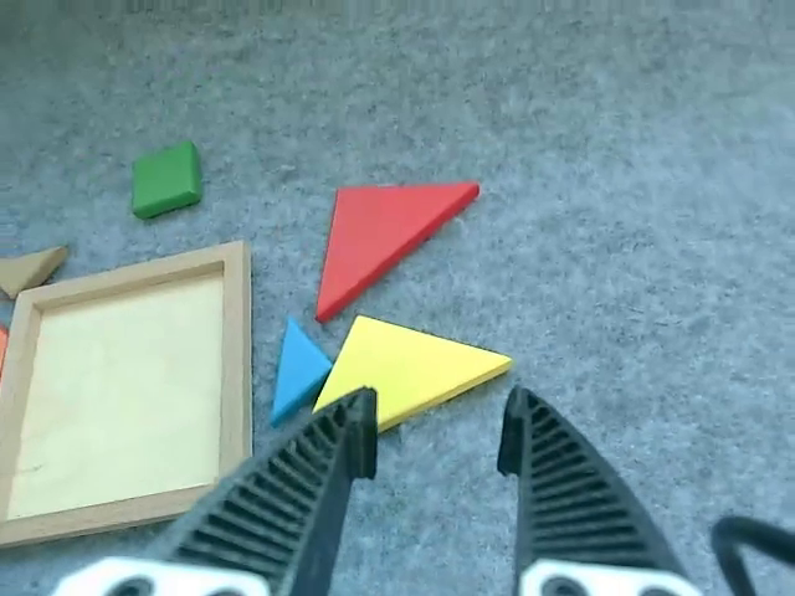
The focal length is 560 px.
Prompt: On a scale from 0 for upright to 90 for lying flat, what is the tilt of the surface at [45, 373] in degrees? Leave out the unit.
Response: 89

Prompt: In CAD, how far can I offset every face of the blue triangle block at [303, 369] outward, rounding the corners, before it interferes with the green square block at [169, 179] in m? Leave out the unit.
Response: 0.096

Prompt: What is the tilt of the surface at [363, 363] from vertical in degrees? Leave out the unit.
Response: 87

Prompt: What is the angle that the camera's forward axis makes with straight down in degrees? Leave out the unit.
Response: 30

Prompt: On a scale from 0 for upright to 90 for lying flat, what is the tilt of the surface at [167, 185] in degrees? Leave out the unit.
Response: 89

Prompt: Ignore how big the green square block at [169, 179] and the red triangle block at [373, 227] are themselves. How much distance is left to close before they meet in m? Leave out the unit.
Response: 0.075

